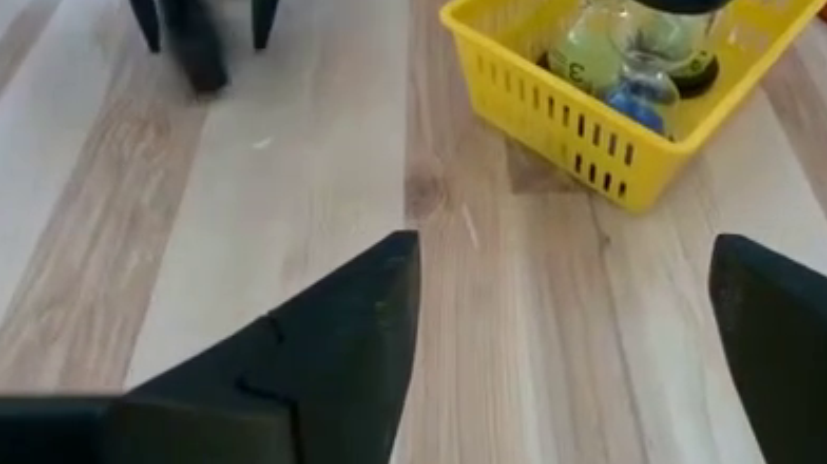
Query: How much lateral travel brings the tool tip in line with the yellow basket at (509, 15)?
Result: 0.8 centimeters left.
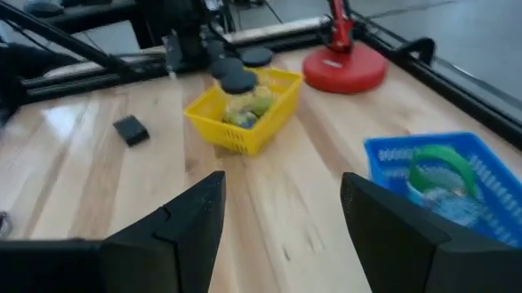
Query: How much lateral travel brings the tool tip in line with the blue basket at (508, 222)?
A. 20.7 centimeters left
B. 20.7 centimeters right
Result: B
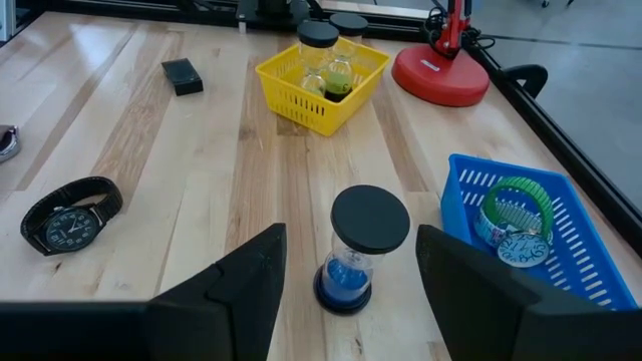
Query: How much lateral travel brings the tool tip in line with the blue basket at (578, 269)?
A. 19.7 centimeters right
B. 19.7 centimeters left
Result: A
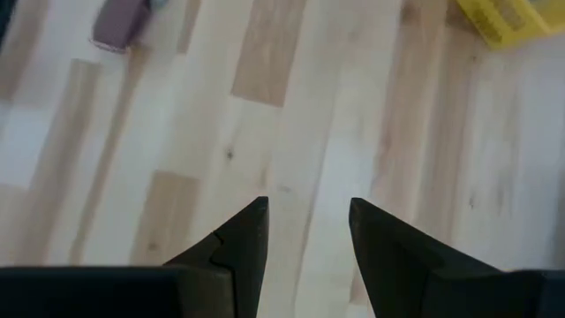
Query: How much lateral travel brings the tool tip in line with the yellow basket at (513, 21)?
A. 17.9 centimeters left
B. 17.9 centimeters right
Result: B
